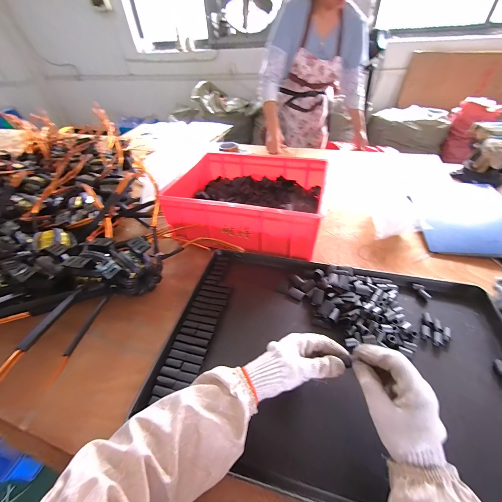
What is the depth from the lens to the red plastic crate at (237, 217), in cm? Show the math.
Edge pixels: (158, 196), (322, 214)
Real size across the view ≈ 46.1 cm
Apparent size = √((322 - 158)² + (214 - 196)²) = 165 px
Focal length ≈ 230 px
Depth = focal length · real size / apparent size = 230 · 46.1 / 165 = 64.3 cm
